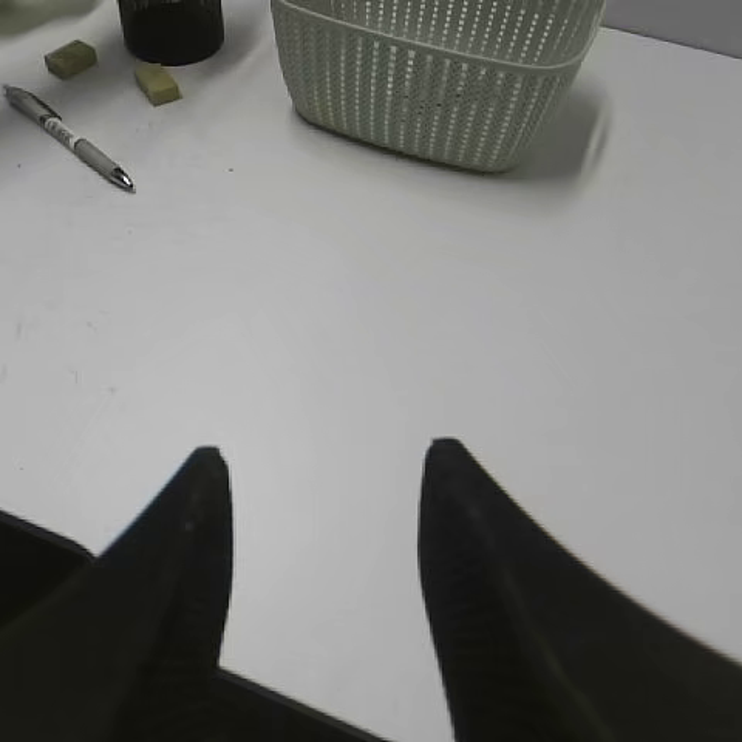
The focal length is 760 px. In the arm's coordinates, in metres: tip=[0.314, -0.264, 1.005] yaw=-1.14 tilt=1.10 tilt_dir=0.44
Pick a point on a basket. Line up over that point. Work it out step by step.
Basket: pixel (435, 79)
Going straight down, the gripper lands: below the picture
Gap right in the picture ≈ 0.069 m
Gap up in the picture ≈ 0.354 m
Picture right, in the arm's axes = (cos(yaw), sin(yaw)) = (cos(-1.14), sin(-1.14)) = (0.418, -0.909)
Picture up, in the arm's axes = (-sin(yaw), cos(yaw)) = (0.909, 0.418)
Move = gap right · picture right + gap up · picture up = 0.069 · (0.418, -0.909) + 0.354 · (0.909, 0.418) = (0.351, 0.085) m
Target = tip + move = (0.314, -0.264) + (0.351, 0.085) = (0.665, -0.179) m
Length of the move = √(0.351² + 0.085²) = 0.361 m
Lined up before the move (within 0.02 m)? 0.361 ≥ 0.02, so no
